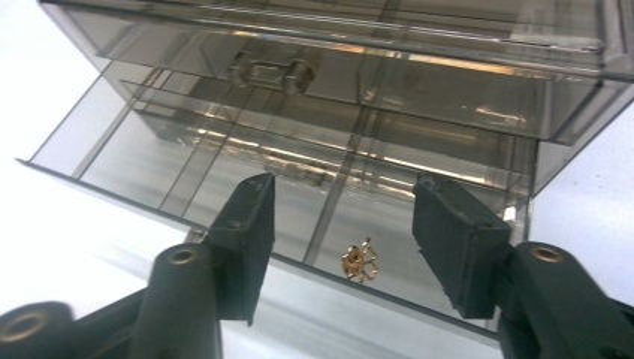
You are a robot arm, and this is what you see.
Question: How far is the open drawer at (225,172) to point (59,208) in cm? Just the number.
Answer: 11.5

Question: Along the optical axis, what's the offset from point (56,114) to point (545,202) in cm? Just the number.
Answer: -8.7

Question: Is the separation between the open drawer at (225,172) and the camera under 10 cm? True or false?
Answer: False

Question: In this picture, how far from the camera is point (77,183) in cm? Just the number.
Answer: 14.8

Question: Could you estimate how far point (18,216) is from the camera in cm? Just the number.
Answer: 21.8

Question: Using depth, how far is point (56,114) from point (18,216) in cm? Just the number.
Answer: 9.4

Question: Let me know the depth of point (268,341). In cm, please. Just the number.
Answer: 16.1

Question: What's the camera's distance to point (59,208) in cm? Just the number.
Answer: 21.7

